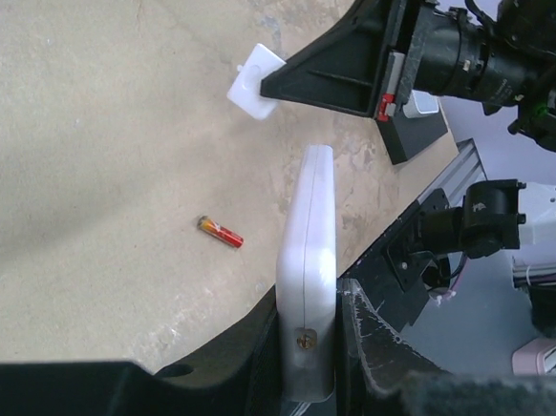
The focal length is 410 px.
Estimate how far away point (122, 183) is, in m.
0.30
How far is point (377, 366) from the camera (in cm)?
7.3
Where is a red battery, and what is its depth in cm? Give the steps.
Pixel: (207, 225)
Edges: (199, 220), (241, 245)
Apparent span = √((241 − 199)² + (245 − 220)²) = 49 px
Real span ≈ 4.3 cm
Depth = focal length × real span ÷ apparent span = 410 × 4.3 ÷ 49 = 36.0 cm
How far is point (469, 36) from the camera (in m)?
0.29
